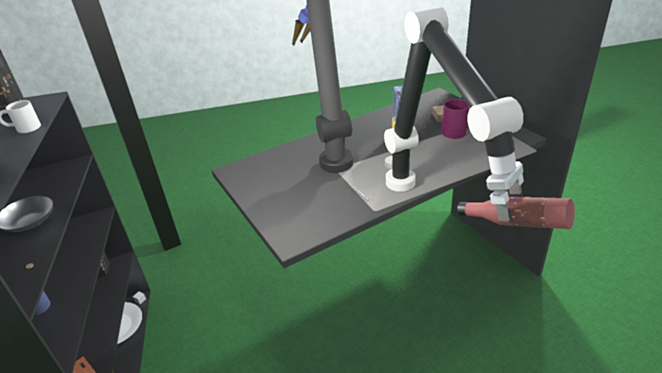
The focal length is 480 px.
What distance is the surface at x=455, y=100 from the camera at? 174 cm
What depth would a depth sensor at the camera report for the bottle seen at x=527, y=212? 97 cm
Which is nearer to the camera, would you say: the surface at x=336, y=159 or the surface at x=398, y=356? the surface at x=336, y=159
